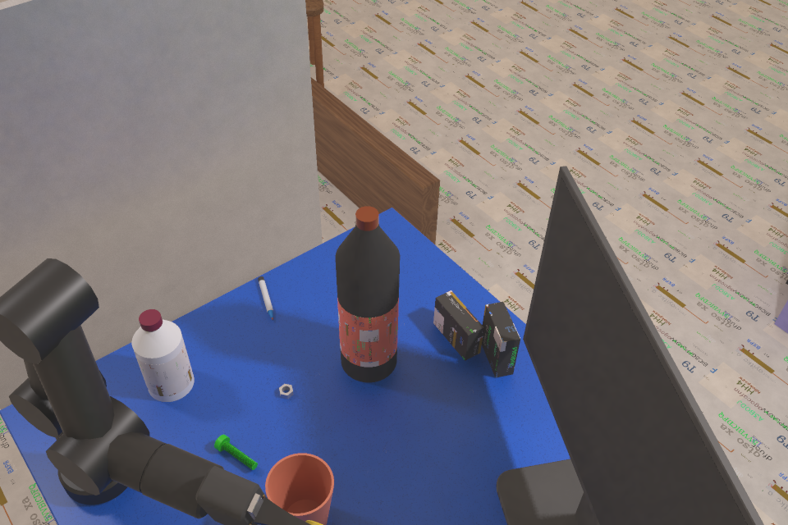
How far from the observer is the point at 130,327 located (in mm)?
1633

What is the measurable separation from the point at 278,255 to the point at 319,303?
0.50 meters

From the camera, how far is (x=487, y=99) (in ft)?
10.32

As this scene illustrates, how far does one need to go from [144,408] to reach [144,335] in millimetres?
140

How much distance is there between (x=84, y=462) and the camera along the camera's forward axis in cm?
82.9

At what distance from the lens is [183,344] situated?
1.14 m

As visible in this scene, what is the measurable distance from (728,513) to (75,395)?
633 mm

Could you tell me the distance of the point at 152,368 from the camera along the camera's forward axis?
1.12 m

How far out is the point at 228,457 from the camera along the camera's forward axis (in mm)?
1120

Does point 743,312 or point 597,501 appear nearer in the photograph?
point 597,501

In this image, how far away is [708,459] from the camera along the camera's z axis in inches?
26.36

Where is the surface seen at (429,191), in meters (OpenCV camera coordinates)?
(0.105, -0.208, 2.320)

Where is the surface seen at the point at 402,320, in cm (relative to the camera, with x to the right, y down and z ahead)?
(1.4, 9.5, 129.8)

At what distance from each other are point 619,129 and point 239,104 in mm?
1946

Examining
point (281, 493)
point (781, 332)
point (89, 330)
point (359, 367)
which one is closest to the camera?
point (281, 493)

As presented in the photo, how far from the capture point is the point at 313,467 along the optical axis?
1.02 m

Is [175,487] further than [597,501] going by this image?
No
